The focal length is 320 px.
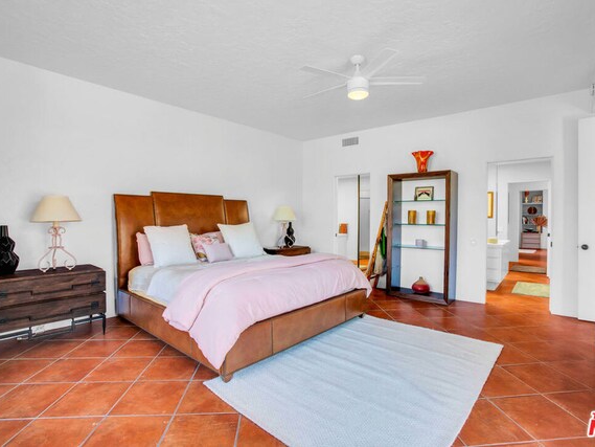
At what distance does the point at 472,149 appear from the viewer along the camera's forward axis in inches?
190

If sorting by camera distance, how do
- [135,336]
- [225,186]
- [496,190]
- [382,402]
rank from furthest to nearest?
[496,190] → [225,186] → [135,336] → [382,402]

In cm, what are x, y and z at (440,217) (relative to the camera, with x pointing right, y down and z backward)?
(234, -10, -515)

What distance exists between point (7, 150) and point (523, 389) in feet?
17.2

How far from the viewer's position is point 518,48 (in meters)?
3.00

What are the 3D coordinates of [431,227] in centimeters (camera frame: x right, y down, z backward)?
(224, 7, -527)

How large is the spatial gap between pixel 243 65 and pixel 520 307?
491cm

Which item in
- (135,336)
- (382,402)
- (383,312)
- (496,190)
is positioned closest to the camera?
(382,402)

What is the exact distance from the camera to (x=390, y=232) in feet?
17.4

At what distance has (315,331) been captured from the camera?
326 cm

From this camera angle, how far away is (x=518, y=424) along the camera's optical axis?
1.99 m

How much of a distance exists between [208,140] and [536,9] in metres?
4.29

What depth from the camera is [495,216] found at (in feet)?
25.8

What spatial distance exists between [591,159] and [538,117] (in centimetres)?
90

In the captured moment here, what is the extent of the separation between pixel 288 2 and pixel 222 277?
2.22 meters

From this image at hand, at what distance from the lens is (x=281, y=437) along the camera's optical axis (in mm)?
1907

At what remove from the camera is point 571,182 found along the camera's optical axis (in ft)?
13.2

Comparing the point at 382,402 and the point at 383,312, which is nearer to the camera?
the point at 382,402

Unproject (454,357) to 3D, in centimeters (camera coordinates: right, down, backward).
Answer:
(145, 123, -290)

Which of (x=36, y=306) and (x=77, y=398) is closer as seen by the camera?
(x=77, y=398)

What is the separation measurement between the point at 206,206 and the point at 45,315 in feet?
7.76

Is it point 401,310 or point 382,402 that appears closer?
point 382,402

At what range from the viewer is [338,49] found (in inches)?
118
